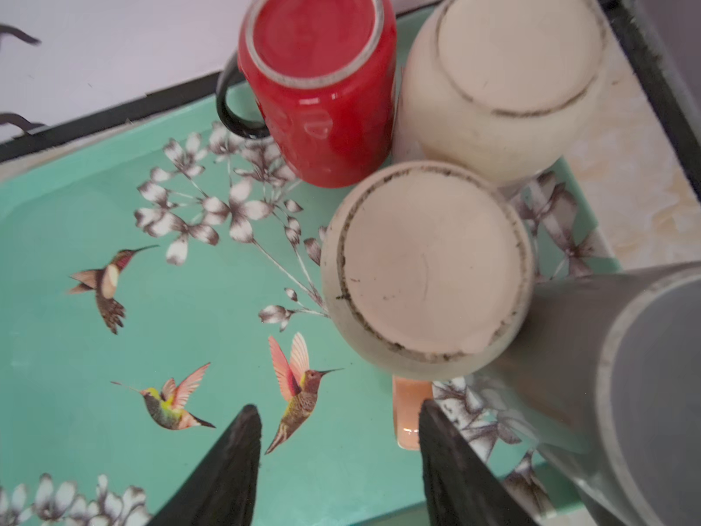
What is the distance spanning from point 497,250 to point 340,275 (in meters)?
0.057

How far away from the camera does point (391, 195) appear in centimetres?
11.1

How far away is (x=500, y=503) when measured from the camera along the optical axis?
0.061m

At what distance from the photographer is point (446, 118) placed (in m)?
0.121

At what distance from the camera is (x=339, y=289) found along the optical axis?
0.110 meters

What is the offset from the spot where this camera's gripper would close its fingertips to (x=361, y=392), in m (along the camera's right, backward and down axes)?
(0.012, -0.098, 0.031)

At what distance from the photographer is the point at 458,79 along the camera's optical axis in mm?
119

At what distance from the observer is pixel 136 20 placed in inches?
8.70

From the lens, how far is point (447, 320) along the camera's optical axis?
0.104 m

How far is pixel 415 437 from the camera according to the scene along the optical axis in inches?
6.04

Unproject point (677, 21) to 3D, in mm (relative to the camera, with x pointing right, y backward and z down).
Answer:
(266, -244, -184)

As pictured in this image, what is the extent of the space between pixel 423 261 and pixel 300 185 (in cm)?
13.9

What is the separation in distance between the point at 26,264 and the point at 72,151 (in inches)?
3.71

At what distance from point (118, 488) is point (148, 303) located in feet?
0.378

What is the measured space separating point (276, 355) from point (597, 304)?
17.3cm

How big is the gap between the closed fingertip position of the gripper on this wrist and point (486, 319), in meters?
0.059

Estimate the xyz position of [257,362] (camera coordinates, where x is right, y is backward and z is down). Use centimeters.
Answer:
(-6.4, -20.2, 6.3)

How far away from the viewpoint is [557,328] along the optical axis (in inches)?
3.97

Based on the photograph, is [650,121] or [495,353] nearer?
[495,353]

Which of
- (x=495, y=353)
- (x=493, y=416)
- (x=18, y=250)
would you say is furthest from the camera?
(x=18, y=250)

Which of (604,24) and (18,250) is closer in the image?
(604,24)

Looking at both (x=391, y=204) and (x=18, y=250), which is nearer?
(x=391, y=204)

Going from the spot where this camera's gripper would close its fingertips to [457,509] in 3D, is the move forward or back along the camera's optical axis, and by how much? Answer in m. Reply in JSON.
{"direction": "back", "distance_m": 0.025}

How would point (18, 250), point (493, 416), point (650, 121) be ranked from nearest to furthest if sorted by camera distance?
1. point (493, 416)
2. point (650, 121)
3. point (18, 250)

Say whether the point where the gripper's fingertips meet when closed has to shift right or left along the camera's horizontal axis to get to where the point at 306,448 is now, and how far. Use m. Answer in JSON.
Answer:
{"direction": "left", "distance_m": 0.023}

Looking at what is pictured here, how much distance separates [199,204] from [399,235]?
181mm

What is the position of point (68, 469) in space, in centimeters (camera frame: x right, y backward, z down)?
(-19.7, -20.2, 13.5)
